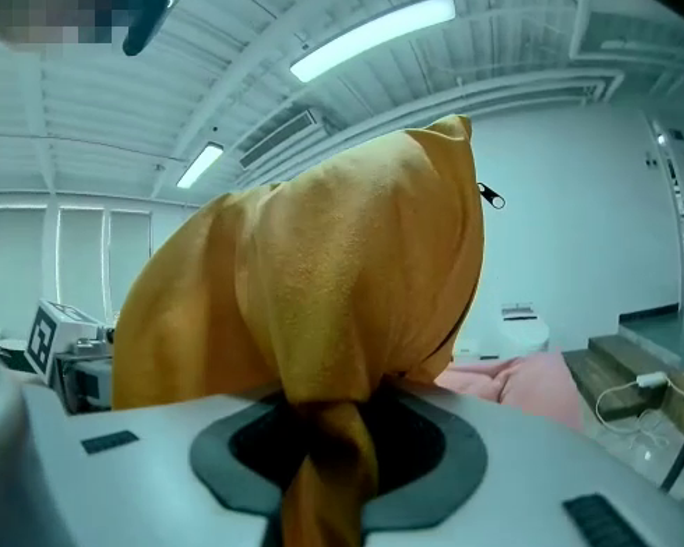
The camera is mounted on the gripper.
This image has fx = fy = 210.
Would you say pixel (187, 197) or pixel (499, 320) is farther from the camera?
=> pixel (187, 197)
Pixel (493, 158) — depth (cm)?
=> 166 centimeters
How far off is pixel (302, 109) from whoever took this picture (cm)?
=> 193 centimeters
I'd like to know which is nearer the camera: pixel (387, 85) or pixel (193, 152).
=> pixel (387, 85)
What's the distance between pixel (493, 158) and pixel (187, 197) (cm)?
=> 467 centimeters
